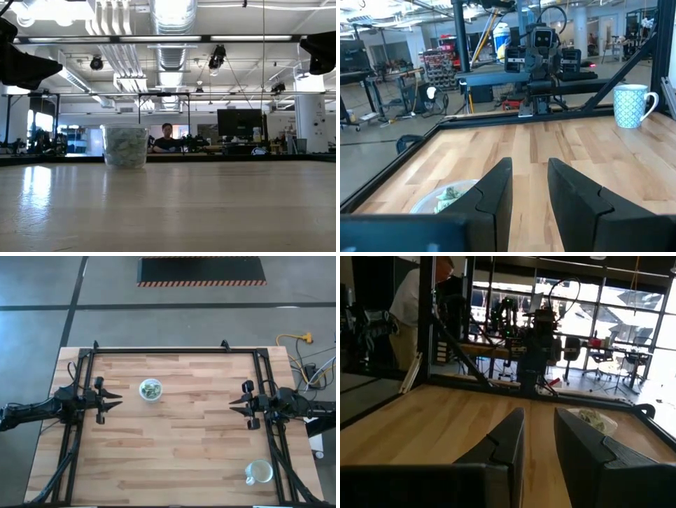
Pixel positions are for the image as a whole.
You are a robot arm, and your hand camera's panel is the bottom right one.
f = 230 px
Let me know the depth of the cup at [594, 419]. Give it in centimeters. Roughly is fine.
43 centimeters.
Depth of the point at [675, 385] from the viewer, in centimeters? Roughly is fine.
411 centimeters.
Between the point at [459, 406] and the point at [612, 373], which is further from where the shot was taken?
The point at [612, 373].
